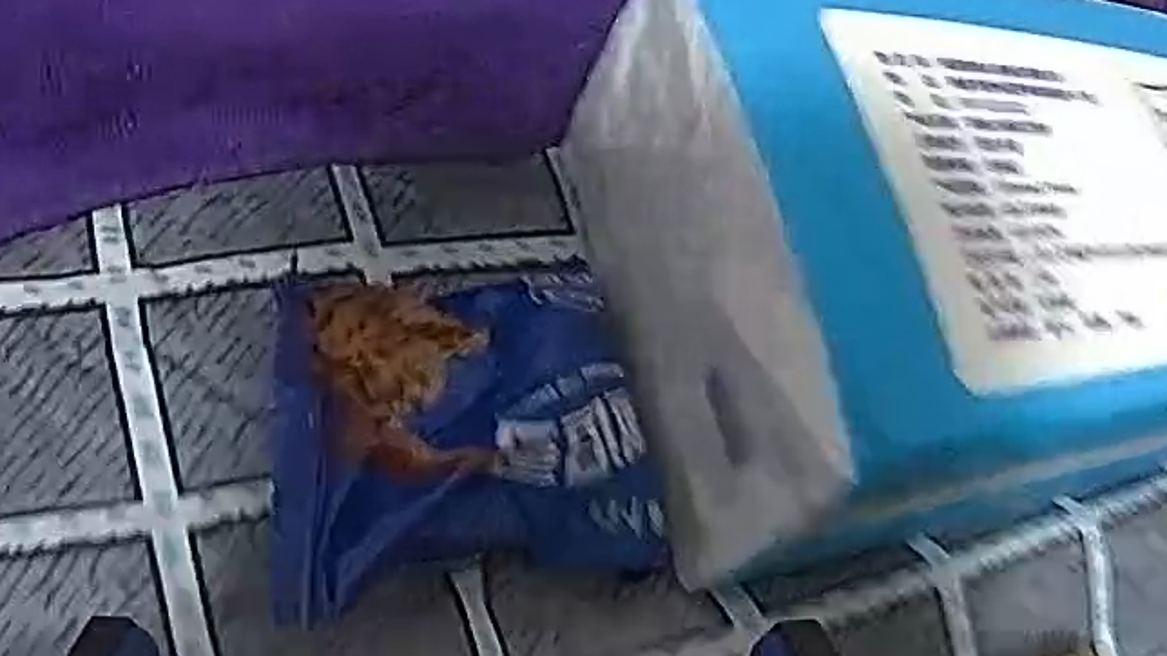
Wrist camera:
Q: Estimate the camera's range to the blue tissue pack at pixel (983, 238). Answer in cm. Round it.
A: about 15 cm
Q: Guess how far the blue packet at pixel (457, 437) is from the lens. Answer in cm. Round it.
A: about 16 cm
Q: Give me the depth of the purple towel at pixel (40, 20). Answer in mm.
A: about 149 mm
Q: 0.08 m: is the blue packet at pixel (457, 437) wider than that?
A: no
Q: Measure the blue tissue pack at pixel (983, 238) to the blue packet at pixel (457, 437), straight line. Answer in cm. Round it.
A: about 8 cm
